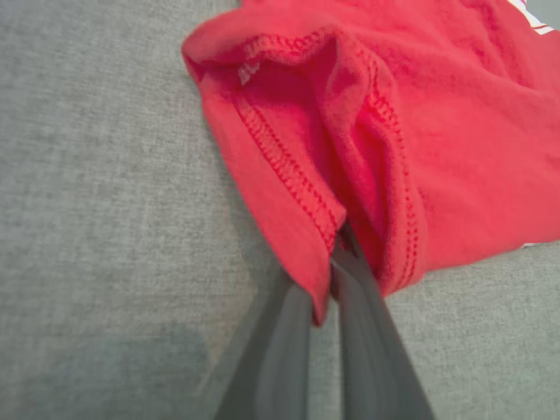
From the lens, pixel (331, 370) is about 8.7 cm away.
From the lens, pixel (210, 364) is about 7.9 cm away.
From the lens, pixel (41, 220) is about 7.8 cm away.
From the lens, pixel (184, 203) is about 8.9 cm away.
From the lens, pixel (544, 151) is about 15.2 cm away.
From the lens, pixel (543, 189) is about 13.9 cm away.
